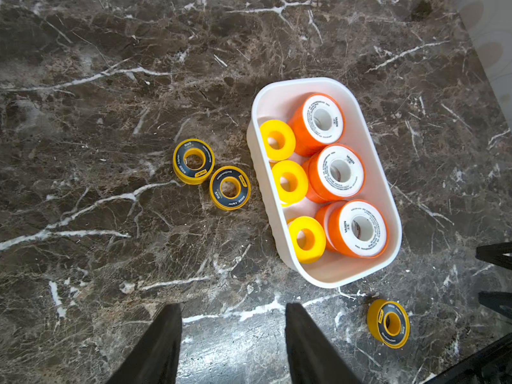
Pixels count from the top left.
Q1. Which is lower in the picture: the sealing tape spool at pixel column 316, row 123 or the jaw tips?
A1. the jaw tips

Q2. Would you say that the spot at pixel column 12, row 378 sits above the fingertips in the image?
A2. no

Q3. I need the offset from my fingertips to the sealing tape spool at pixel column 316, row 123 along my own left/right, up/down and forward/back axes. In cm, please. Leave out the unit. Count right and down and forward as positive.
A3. (12.4, -2.9, 26.2)

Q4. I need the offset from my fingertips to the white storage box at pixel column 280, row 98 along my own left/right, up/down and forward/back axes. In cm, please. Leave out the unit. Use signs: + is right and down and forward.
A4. (6.9, -6.1, 26.5)

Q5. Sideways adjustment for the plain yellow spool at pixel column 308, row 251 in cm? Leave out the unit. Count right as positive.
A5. 10.1

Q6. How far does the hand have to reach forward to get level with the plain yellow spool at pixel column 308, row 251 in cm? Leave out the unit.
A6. 15.9

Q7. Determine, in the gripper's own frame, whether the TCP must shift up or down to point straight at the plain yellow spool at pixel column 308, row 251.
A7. down

